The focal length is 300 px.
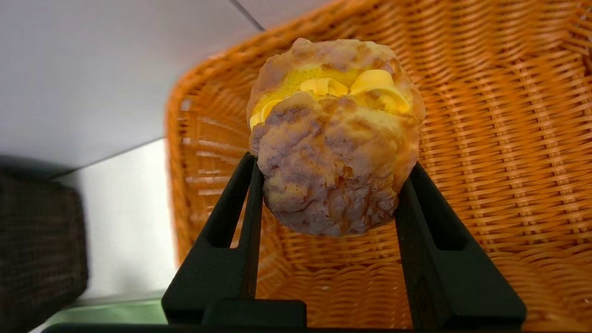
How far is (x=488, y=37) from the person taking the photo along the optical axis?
183 millimetres

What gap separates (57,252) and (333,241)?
303 mm

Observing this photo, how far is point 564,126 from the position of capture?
18.1 centimetres

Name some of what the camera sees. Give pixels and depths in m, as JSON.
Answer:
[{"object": "bun", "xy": [332, 138], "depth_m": 0.105}]

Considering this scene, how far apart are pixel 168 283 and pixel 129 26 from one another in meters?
0.242

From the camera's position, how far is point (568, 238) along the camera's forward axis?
0.572 feet

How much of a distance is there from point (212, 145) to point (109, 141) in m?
0.162

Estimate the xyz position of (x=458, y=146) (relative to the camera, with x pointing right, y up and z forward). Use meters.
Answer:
(0.109, 0.016, 0.203)

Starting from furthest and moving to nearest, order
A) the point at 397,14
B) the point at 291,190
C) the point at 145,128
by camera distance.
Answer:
the point at 145,128 → the point at 397,14 → the point at 291,190

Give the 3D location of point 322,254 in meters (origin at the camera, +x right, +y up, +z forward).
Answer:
(0.019, -0.065, 0.233)

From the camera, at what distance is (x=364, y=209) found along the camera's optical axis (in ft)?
0.371

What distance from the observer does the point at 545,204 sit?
0.180 meters

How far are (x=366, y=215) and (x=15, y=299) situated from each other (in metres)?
0.341

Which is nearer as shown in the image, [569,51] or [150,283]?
[569,51]

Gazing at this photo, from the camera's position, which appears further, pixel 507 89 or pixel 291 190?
pixel 507 89

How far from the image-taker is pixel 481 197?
0.641 feet

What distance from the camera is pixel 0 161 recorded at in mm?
318

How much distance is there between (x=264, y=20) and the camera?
0.176 m
